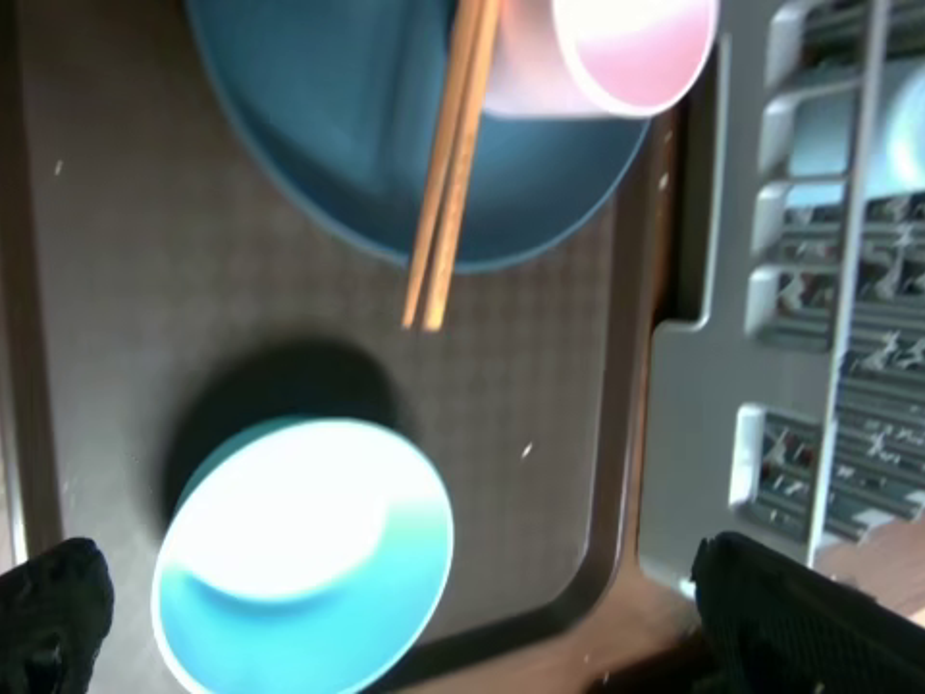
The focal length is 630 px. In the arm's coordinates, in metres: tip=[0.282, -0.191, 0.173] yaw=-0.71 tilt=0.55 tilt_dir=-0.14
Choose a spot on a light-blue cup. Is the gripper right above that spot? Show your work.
Light-blue cup: pixel (313, 639)
Where the gripper would land: (191, 363)
Offset right in the picture ≈ 0.042 m
Offset up in the picture ≈ -0.124 m
Picture right, in the arm's axes = (cos(yaw), sin(yaw)) = (cos(-0.71), sin(-0.71)) = (0.758, -0.652)
Picture up, in the arm's axes = (-sin(yaw), cos(yaw)) = (0.652, 0.758)
Move = offset right × picture right + offset up × picture up = 0.042 × (0.758, -0.652) + (-0.124) × (0.652, 0.758) = (-0.049, -0.121) m
Goal = tip + move = (0.282, -0.191) + (-0.049, -0.121) = (0.233, -0.312) m
Distance to move = √((-0.049)² + (-0.121)²) = 0.131 m
Lined up (within 0.02 m)? 0.131 ≥ 0.02, so no
